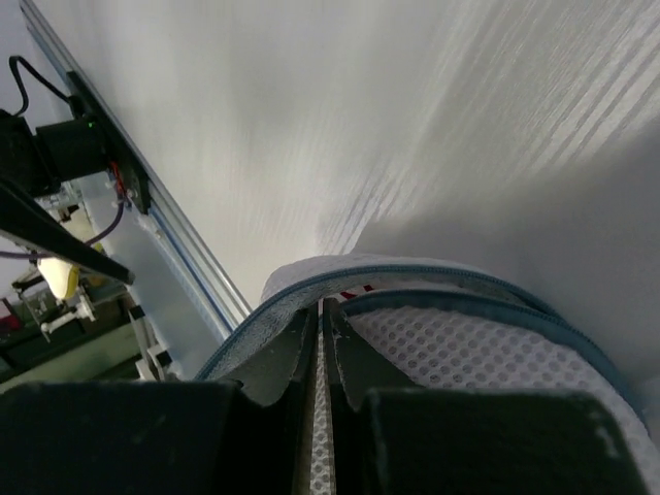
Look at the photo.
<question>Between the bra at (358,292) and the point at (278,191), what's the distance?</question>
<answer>roughly 11 cm</answer>
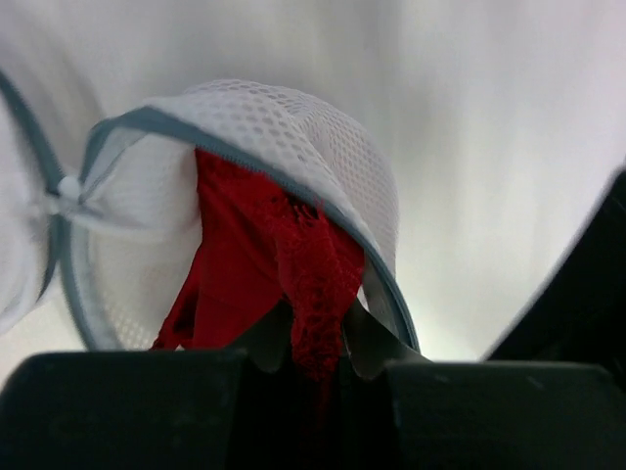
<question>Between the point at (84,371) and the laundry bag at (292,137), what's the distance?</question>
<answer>roughly 10 cm</answer>
